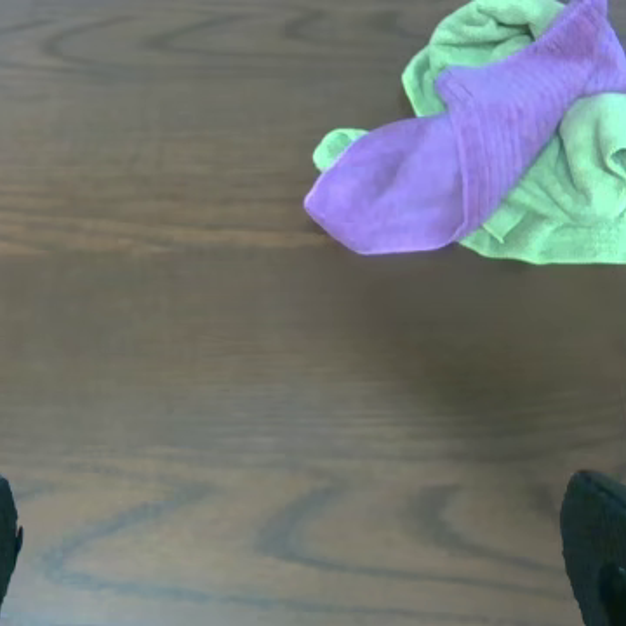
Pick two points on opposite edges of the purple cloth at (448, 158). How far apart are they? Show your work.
Physical size ≈ 26.3 cm
Opposite edges: (343, 242), (611, 29)
Size in the image = sqrt((611 - 343)^2 + (242 - 29)^2) = 342 px
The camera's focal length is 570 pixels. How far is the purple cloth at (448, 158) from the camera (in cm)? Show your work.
Distance from the camera = focal length * physical size / size in the image = 570 * 26.3 / 342 = 43.8 cm
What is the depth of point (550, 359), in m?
0.397
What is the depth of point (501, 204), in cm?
43.3
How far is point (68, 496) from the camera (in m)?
0.361
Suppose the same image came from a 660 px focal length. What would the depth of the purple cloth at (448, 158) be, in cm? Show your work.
Distance from the camera = focal length * physical size / size in the image = 660 * 26.3 / 342 = 50.8 cm
